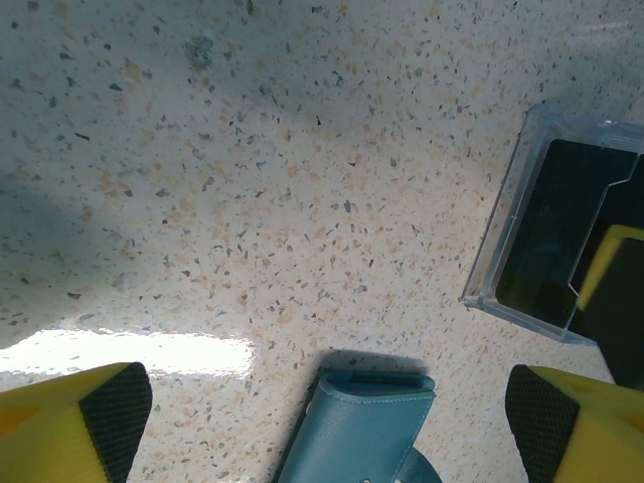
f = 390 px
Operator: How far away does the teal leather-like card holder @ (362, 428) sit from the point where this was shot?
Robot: 172 mm
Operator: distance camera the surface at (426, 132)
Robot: 161 mm
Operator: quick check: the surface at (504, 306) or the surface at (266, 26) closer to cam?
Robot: the surface at (266, 26)
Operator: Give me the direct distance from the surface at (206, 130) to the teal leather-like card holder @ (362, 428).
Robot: 139 mm
